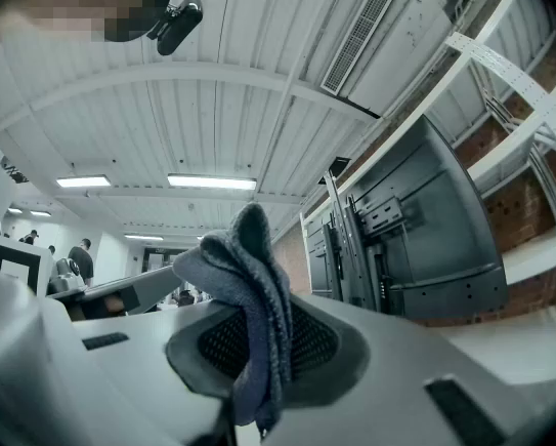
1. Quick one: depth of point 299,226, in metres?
Point 299,226 sits about 3.375 m away.
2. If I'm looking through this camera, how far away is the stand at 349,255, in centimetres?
I'd estimate 67.5 cm.
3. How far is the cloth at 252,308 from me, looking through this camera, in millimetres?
Maybe 77 mm.
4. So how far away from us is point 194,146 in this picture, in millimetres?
I'd estimate 1716 mm.
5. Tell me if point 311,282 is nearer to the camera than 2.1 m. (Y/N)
Y
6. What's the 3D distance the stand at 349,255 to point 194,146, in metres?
roughly 2.097 m
